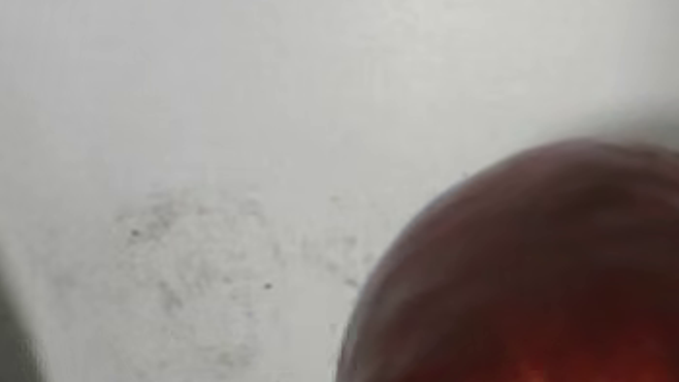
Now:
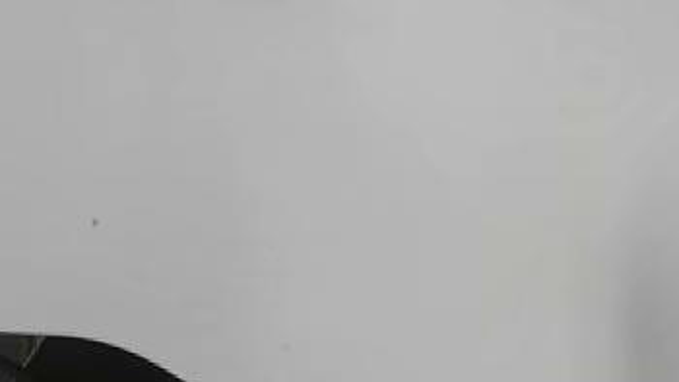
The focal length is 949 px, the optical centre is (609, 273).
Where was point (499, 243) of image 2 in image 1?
out of view
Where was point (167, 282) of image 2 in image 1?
out of view
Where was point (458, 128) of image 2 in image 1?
out of view
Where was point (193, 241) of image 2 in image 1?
out of view
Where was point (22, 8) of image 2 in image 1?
out of view
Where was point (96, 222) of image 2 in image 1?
out of view
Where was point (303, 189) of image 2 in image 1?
out of view
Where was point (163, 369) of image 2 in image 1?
out of view
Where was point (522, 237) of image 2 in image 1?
out of view
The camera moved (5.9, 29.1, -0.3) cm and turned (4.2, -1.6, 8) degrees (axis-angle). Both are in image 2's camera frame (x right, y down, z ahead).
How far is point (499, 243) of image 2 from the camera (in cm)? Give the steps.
Same point in image 1: out of view, so can't triangulate
Depth ~ 24.0 cm
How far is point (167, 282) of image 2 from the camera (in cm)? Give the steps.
Same point in image 1: out of view, so can't triangulate
Depth ~ 24.8 cm
